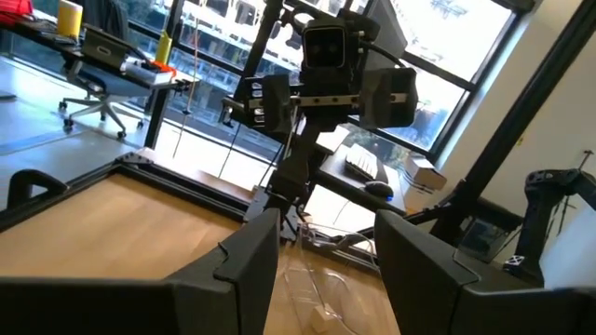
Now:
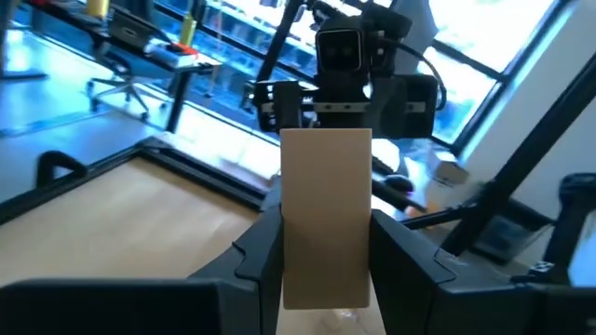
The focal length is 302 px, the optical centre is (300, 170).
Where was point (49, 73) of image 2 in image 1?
[18, 95]
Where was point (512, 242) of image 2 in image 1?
[491, 243]
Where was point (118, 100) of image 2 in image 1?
[93, 119]
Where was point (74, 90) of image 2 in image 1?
[44, 111]
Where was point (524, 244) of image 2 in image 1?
[502, 244]
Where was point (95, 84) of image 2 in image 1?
[68, 104]
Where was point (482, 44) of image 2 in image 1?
[450, 55]
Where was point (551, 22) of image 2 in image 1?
[510, 36]
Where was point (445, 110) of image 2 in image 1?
[421, 119]
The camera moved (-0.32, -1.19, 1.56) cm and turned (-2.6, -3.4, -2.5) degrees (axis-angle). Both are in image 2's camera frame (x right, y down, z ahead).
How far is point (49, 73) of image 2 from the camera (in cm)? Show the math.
Same point in image 1: (18, 95)
Lens distortion: small
Corrected for the turn = (18, 95) rotated by (2.6, 3.4, 2.5) degrees = (50, 73)
Disparity in x = 50 - 49 = 1 px, too small to triangulate
Depth by eye ≈ 284.7 cm
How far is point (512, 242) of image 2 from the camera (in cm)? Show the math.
Same point in image 1: (491, 243)
Lens distortion: small
Corrected for the turn = (491, 243) rotated by (2.6, 3.4, 2.5) degrees = (512, 240)
Disparity in y = 240 - 242 = -2 px, too small to triangulate
Depth by eye ≈ 324.7 cm
